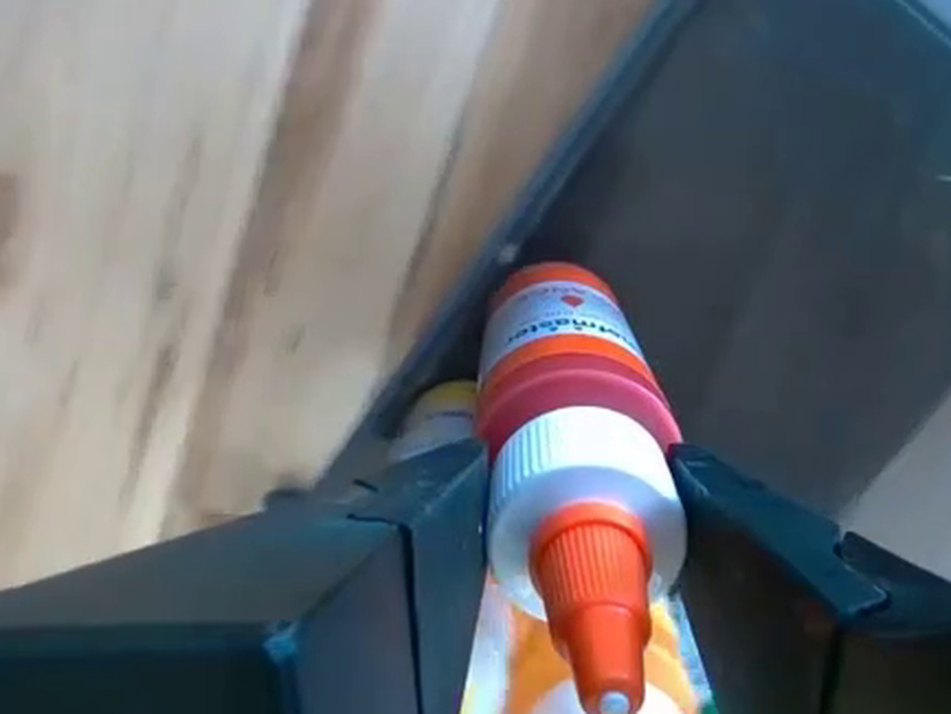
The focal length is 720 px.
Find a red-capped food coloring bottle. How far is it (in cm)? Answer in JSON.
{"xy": [576, 425], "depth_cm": 9.8}
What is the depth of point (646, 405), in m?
0.109
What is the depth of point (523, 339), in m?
0.127
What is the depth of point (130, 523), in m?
0.203
